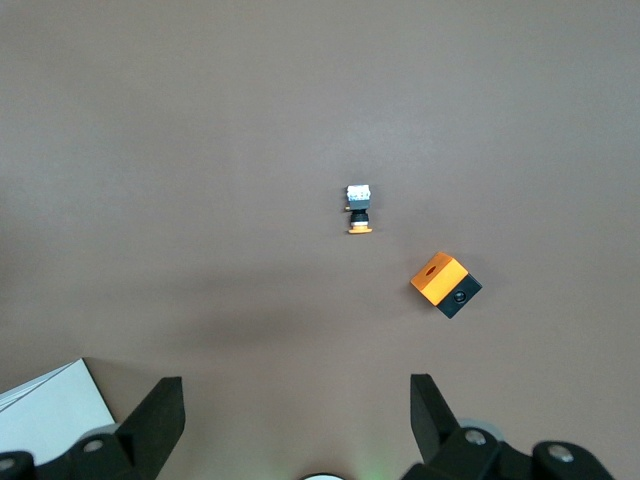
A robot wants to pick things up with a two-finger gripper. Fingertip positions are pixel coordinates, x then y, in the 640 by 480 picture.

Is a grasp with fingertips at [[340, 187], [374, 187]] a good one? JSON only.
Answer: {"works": true}

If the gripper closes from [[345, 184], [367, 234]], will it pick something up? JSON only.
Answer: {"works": true}

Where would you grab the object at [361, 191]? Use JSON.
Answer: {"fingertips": [[342, 210], [374, 207]]}

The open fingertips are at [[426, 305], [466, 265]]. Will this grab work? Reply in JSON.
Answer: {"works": true}

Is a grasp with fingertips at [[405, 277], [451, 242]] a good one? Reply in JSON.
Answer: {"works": false, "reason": "slips"}

